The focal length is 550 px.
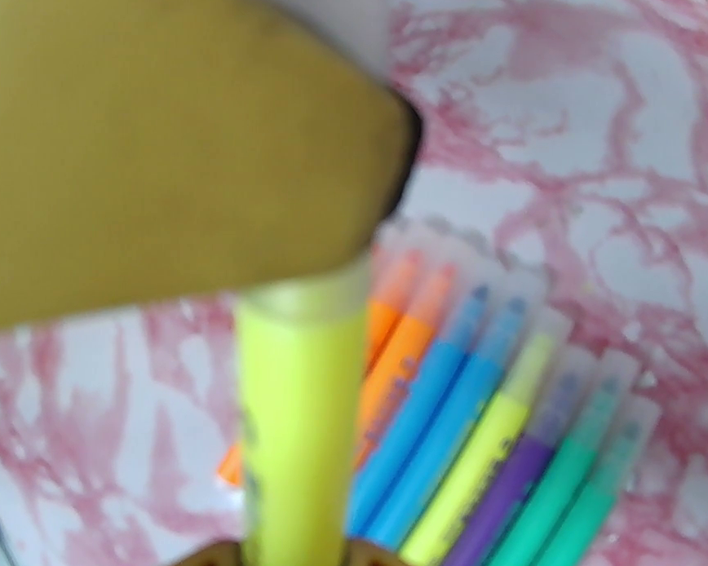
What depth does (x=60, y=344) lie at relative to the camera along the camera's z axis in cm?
29.4

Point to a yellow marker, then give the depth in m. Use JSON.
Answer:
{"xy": [294, 441], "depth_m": 0.062}

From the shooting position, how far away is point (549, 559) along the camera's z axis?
0.164 meters

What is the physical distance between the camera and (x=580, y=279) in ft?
0.651

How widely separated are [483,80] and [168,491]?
24.7cm

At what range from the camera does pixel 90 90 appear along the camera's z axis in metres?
0.030

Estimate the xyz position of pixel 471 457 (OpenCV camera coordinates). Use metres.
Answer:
(0.043, 0.061, 0.184)

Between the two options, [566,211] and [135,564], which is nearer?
[566,211]

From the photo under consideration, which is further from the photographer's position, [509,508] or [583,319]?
[583,319]

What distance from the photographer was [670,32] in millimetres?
205

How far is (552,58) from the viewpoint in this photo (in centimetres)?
22.5

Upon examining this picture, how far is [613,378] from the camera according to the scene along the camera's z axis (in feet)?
0.573

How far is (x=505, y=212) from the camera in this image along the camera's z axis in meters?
0.217

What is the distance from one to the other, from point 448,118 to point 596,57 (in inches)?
3.16

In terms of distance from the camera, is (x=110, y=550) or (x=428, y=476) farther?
(x=110, y=550)

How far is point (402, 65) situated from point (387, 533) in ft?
0.691

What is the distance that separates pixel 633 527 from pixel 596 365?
6.4cm

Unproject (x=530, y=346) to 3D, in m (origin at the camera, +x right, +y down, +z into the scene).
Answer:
(0.065, 0.022, 0.190)
